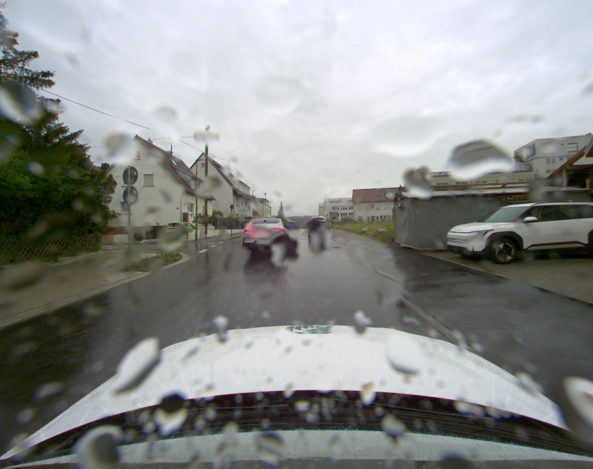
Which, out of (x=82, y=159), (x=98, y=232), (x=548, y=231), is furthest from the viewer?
(x=98, y=232)

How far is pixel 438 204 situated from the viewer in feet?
34.5

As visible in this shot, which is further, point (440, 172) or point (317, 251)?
point (440, 172)

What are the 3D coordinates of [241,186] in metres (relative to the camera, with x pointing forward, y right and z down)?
(52.84, -10.21, -8.97)

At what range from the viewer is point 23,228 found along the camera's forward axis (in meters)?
9.20

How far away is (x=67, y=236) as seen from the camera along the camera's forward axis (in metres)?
10.7

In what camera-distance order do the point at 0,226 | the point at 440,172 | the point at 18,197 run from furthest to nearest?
the point at 440,172 > the point at 0,226 > the point at 18,197

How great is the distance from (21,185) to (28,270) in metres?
2.90

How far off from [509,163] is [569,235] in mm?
80505

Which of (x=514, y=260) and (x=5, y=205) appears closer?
(x=514, y=260)

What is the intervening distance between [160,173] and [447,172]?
71235 millimetres

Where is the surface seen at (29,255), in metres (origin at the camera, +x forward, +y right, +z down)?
(9.35, -8.49, 0.63)

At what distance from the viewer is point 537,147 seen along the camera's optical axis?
66246mm

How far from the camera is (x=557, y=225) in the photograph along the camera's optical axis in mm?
7226

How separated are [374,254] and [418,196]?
2.75 meters

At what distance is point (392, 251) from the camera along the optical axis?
1095 cm

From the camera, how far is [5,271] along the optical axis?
8632mm

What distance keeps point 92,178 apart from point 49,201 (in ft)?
7.76

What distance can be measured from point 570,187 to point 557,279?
282 inches

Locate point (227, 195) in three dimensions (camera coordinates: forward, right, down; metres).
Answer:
(46.29, -11.09, -6.44)

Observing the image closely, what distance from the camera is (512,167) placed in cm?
6957

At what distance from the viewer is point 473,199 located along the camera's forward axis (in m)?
10.2

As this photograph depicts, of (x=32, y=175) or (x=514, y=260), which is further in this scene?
(x=32, y=175)
